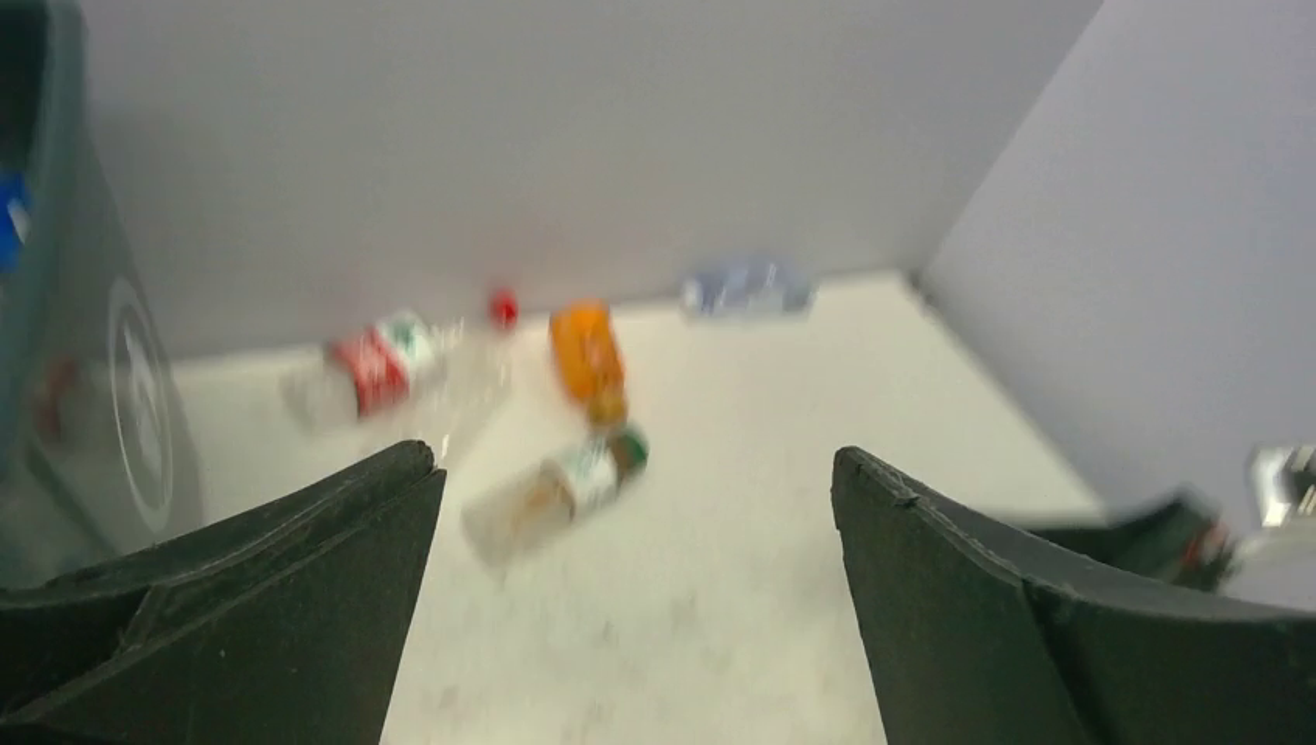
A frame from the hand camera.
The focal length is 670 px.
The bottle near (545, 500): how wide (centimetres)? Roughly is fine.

Around 5 centimetres, I'd say.

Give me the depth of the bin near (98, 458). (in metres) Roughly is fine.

That's 0.28 metres.

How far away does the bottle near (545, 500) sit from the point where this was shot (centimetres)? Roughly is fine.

55 centimetres or so.

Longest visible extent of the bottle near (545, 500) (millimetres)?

That's around 171 millimetres.

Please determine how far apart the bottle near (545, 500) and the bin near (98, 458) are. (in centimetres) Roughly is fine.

Estimated: 31 centimetres.

